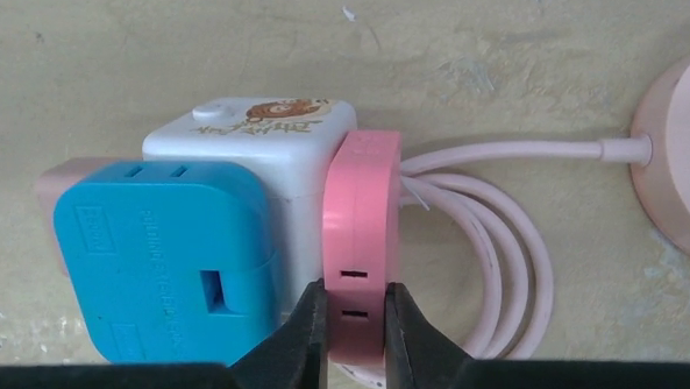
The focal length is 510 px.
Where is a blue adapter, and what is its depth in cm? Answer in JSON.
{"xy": [162, 221], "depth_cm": 12.7}
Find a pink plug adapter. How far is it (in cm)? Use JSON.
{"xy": [364, 169], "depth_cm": 13.0}
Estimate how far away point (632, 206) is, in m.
0.222
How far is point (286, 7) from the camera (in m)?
0.234
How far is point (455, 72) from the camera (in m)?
0.229
